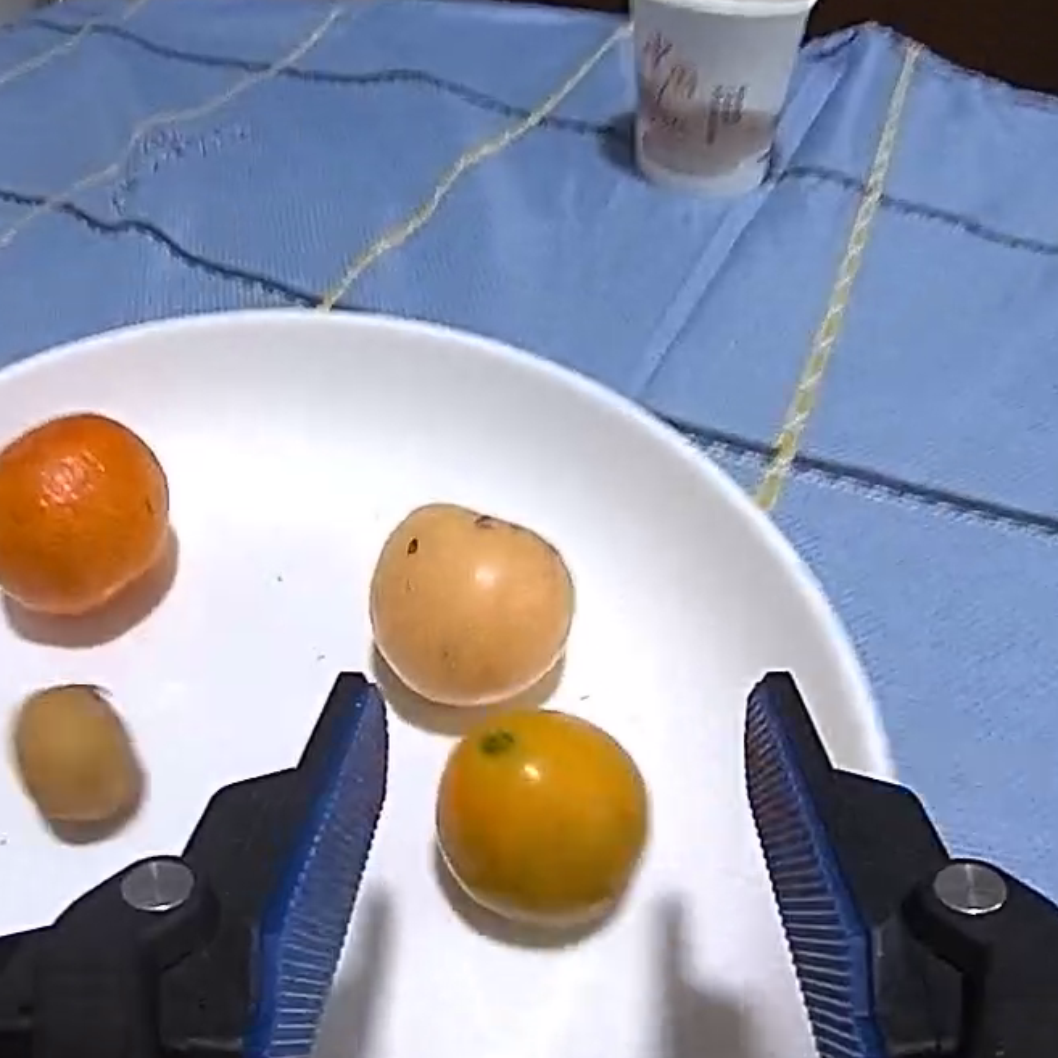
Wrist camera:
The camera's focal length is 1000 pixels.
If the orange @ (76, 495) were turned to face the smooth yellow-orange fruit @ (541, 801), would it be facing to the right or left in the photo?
right
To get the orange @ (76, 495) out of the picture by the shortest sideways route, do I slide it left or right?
left
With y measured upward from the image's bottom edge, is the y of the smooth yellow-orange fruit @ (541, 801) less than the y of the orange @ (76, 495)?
yes
